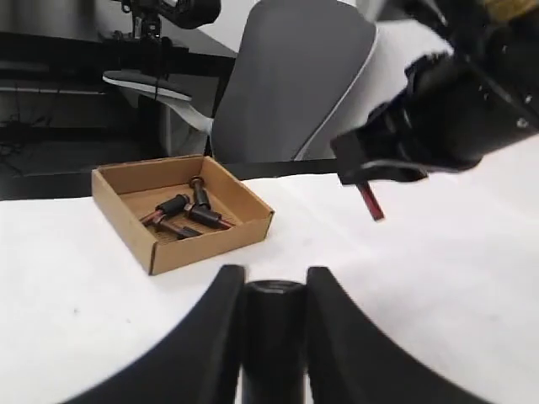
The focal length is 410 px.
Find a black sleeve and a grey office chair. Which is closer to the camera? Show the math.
Black sleeve: at (274, 337), depth ≈ 10.1 cm
Grey office chair: at (290, 84), depth ≈ 103.5 cm
Comparison: 10.1 < 103.5
Answer: black sleeve
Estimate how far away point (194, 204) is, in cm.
49.8
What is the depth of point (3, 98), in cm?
240.8
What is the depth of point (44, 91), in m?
2.641
